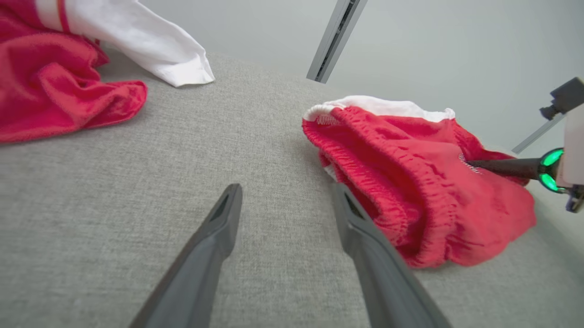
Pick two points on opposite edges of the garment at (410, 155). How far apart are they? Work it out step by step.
True size ≈ 13.5 cm
Edge pixels: (359, 96), (497, 253)
Apparent size = sqrt((497 - 359)^2 + (253 - 96)^2) = 209 px
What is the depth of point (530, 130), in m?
0.930
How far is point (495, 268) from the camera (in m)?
0.167
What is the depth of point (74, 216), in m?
0.093
